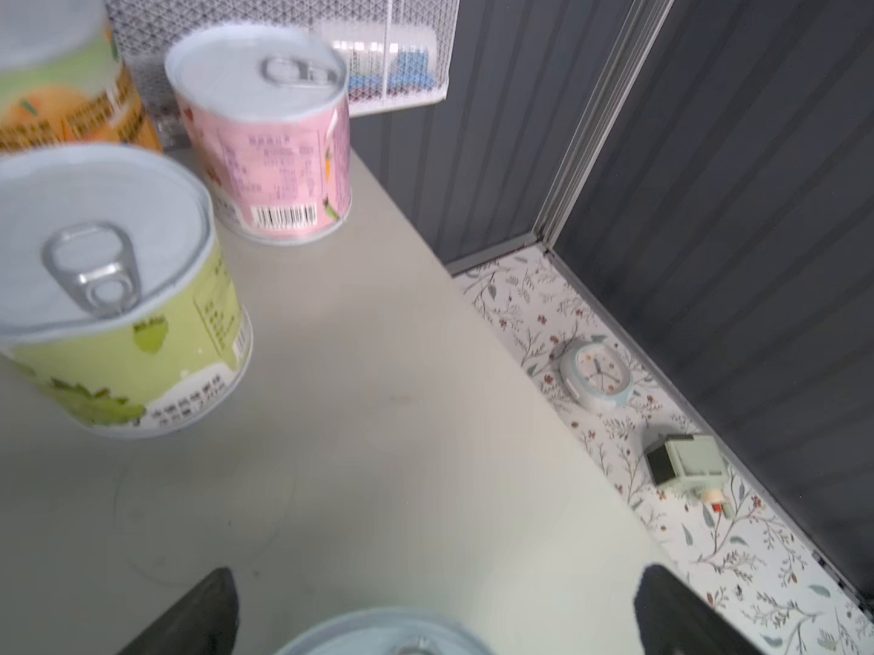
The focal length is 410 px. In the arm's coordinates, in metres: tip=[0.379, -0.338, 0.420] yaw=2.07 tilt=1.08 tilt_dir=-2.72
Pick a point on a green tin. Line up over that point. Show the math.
Green tin: at (108, 321)
Spot straight below the gripper: (408, 615)
Gap right in the picture ≈ -0.089 m
Gap up in the picture ≈ 0.059 m
Picture right, in the arm's axes = (cos(yaw), sin(yaw)) = (cos(2.07), sin(2.07)) = (-0.479, 0.878)
Picture up, in the arm's axes = (-sin(yaw), cos(yaw)) = (-0.878, -0.479)
Move = gap right * picture right + gap up * picture up = -0.089 * (-0.479, 0.878) + 0.059 * (-0.878, -0.479) = (-0.009, -0.106) m
Target = tip + move = (0.379, -0.338) + (-0.009, -0.106) = (0.370, -0.444) m
Distance to move = sqrt((-0.009)^2 + (-0.106)^2) = 0.106 m
Lined up to begin with (within 0.02 m)? 0.106 >= 0.02, so no
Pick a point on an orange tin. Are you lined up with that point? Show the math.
Orange tin: at (14, 88)
Spot straight below the gripper: (408, 615)
Gap right in the picture ≈ -0.138 m
Gap up in the picture ≈ 0.128 m
Picture right, in the arm's axes = (cos(yaw), sin(yaw)) = (cos(2.07), sin(2.07)) = (-0.479, 0.878)
Picture up, in the arm's axes = (-sin(yaw), cos(yaw)) = (-0.878, -0.479)
Move = gap right * picture right + gap up * picture up = -0.138 * (-0.479, 0.878) + 0.128 * (-0.878, -0.479) = (-0.046, -0.182) m
Target = tip + move = (0.379, -0.338) + (-0.046, -0.182) = (0.333, -0.520) m
Distance to move = sqrt((-0.046)^2 + (-0.182)^2) = 0.188 m
Lined up (within 0.02 m)? 0.188 >= 0.02, so no
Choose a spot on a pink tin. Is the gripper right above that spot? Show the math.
Pink tin: at (271, 136)
Spot straight below the gripper: (408, 615)
Gap right in the picture ≈ -0.069 m
Gap up in the picture ≈ 0.156 m
Picture right, in the arm's axes = (cos(yaw), sin(yaw)) = (cos(2.07), sin(2.07)) = (-0.479, 0.878)
Picture up, in the arm's axes = (-sin(yaw), cos(yaw)) = (-0.878, -0.479)
Move = gap right * picture right + gap up * picture up = -0.069 * (-0.479, 0.878) + 0.156 * (-0.878, -0.479) = (-0.104, -0.135) m
Target = tip + move = (0.379, -0.338) + (-0.104, -0.135) = (0.275, -0.473) m
Distance to move = sqrt((-0.104)^2 + (-0.135)^2) = 0.170 m
Lined up (within 0.02 m)? 0.170 >= 0.02, so no
